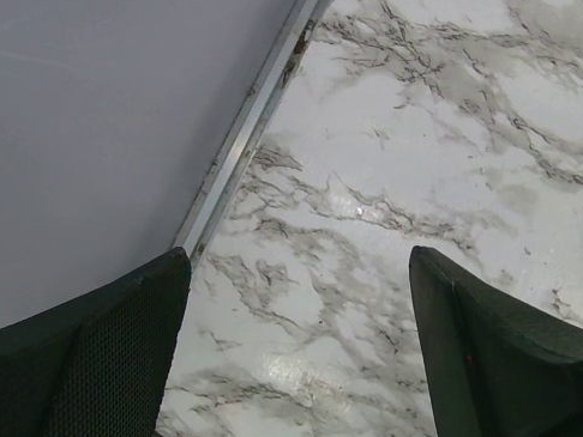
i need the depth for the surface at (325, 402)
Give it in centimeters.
The surface at (325, 402) sits about 34.3 centimeters away.
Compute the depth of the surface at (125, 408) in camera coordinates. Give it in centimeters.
I'd say 10.3 centimeters.
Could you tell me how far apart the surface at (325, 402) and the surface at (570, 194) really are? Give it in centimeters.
23.4 centimeters or so.
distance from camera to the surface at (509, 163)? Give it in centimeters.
The surface at (509, 163) sits about 33.9 centimeters away.
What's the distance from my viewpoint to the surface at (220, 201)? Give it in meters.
The depth is 0.384 meters.
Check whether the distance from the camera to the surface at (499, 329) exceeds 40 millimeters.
Yes
